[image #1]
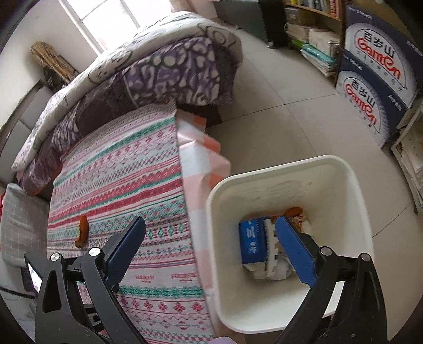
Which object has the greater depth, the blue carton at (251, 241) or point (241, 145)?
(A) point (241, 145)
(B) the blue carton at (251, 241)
(A)
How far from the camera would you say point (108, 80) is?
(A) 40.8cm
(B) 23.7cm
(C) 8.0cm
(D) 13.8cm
(A)
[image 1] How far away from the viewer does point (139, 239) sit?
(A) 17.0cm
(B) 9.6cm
(B)
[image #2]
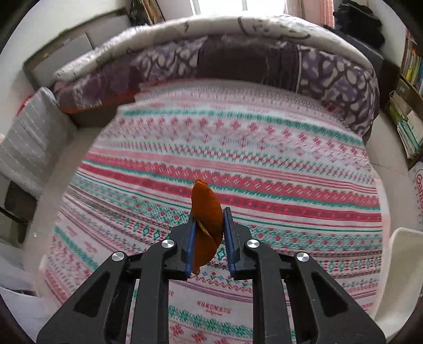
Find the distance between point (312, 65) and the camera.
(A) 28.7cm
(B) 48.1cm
(A)
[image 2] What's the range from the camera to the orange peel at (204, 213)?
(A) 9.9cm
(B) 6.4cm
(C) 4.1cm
(A)
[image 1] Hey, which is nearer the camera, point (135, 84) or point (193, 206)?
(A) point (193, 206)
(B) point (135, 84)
(A)
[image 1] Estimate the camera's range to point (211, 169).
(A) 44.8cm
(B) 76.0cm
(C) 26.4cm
(C)
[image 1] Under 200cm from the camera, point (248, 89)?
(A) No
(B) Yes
(B)
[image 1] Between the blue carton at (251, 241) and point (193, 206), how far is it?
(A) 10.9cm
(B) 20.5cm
(B)
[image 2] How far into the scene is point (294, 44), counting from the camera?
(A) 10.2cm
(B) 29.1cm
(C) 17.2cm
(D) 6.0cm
(B)
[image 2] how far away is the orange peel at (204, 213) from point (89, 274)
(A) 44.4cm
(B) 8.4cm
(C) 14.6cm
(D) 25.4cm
(D)
